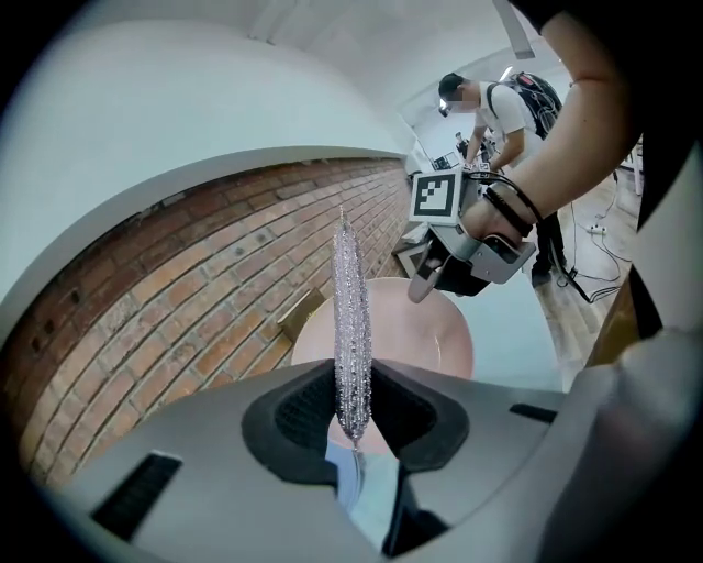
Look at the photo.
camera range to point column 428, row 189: 18 cm
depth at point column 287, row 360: 45 cm
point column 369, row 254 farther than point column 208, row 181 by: 51 cm
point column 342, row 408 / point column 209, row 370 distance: 42 cm
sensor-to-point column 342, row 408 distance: 9 cm
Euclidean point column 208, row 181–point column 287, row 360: 60 cm
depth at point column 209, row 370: 30 cm
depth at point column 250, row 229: 47 cm
